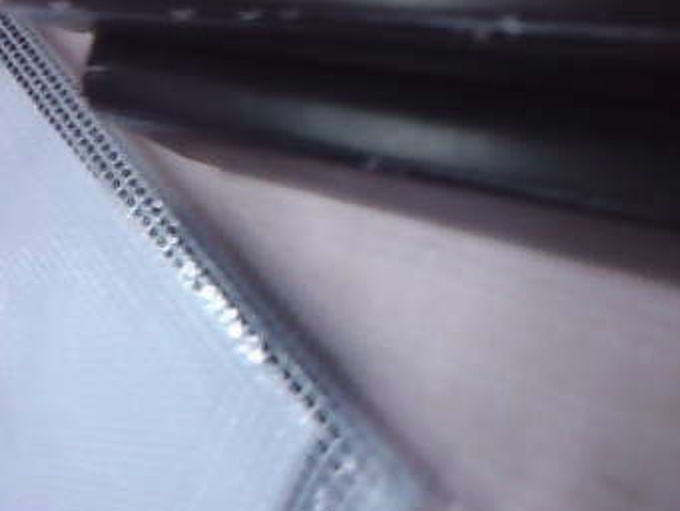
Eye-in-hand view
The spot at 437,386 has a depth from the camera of thirteen centimetres.
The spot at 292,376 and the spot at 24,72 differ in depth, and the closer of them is the spot at 292,376.
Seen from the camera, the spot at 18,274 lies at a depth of twenty-three centimetres.
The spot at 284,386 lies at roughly sixteen centimetres from the camera.
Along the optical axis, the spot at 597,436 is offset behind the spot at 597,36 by four centimetres.
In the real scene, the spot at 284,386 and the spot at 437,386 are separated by three centimetres, point to point.
